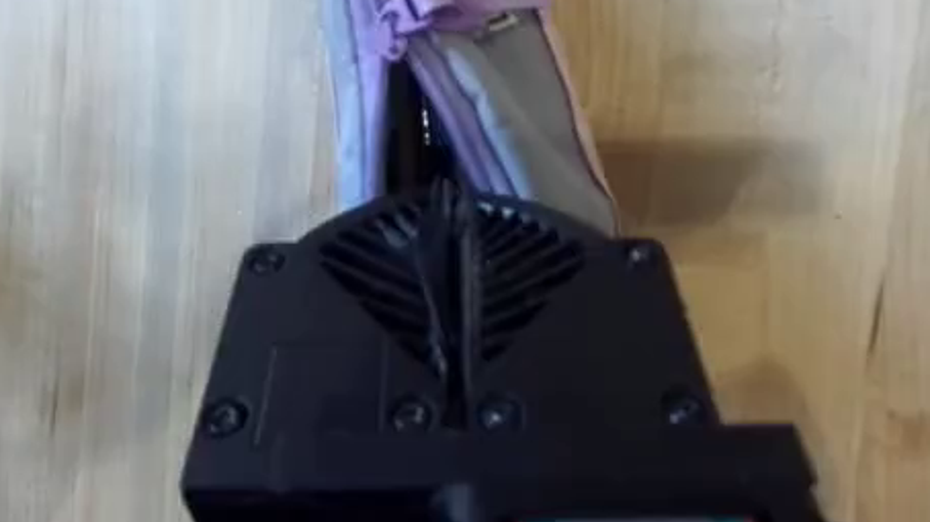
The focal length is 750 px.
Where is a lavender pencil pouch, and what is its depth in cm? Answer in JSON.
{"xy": [437, 3], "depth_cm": 21.6}
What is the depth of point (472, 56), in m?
0.22
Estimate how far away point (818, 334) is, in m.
0.29
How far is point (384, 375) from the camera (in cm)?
11.9
